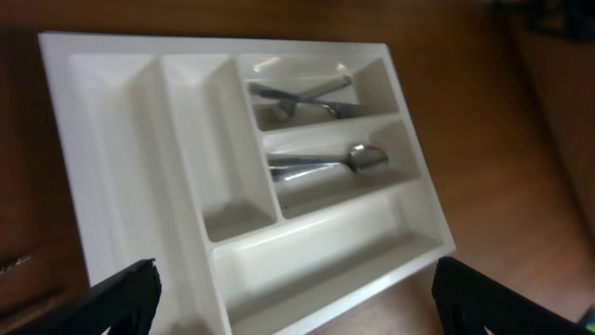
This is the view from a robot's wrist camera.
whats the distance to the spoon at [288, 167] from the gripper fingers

Something like 30.6 cm.

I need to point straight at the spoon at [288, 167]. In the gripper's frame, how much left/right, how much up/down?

The gripper should go 1.3 cm to the left and 10.2 cm down.

